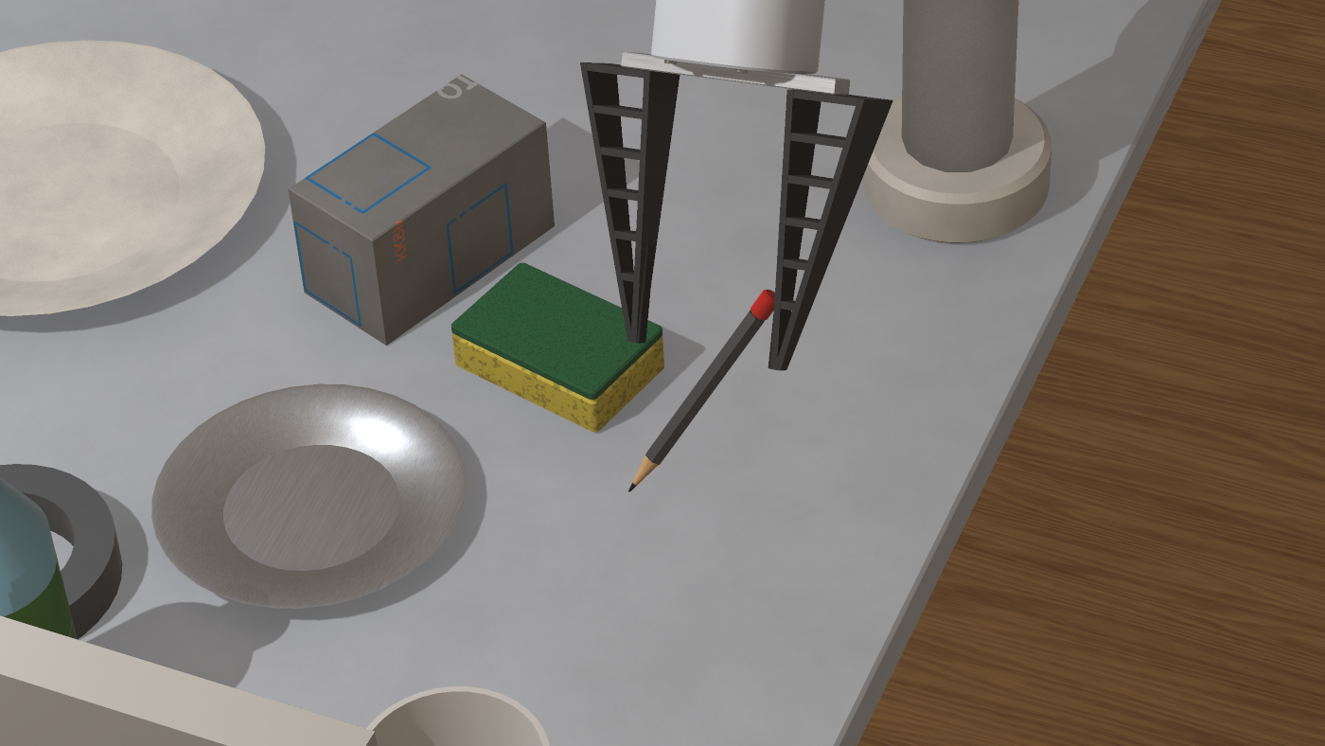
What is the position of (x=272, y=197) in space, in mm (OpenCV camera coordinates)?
(-217, -98, 1802)

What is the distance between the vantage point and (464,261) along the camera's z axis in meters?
1.73

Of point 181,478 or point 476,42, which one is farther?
point 476,42

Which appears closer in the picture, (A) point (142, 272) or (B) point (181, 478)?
(B) point (181, 478)

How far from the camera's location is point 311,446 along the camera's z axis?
165.1 centimetres

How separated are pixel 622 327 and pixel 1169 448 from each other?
1281 millimetres

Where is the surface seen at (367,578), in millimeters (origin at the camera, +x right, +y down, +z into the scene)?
(-143, 100, 1570)

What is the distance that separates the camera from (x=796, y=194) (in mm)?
1239

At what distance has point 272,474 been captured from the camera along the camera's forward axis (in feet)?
5.37

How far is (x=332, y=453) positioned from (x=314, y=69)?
0.33m

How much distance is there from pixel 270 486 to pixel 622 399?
0.606 feet

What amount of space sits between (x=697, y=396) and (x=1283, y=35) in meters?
2.13

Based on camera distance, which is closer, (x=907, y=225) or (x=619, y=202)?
(x=619, y=202)

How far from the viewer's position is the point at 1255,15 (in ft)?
10.85

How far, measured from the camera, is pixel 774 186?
1792 millimetres

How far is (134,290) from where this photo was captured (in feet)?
5.62

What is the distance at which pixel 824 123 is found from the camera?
183.0 cm
